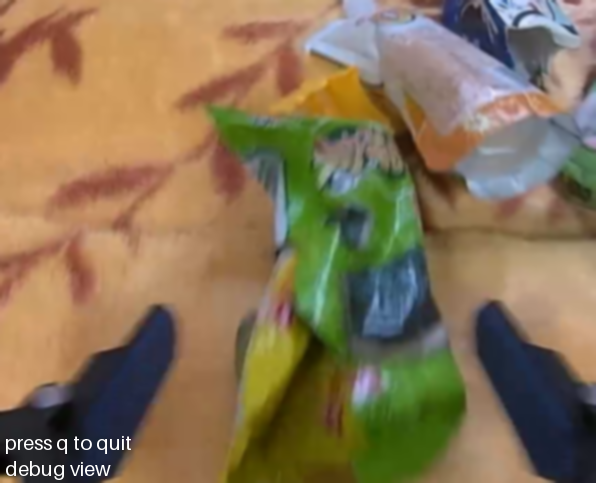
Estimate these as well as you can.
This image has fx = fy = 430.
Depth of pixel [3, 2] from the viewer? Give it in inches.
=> 10.2 inches
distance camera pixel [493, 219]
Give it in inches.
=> 6.7 inches
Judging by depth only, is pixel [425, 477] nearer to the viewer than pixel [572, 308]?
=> yes
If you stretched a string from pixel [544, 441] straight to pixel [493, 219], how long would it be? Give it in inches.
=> 4.7 inches
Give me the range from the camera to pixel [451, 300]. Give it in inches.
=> 5.5 inches
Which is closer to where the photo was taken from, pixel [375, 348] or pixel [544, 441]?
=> pixel [544, 441]
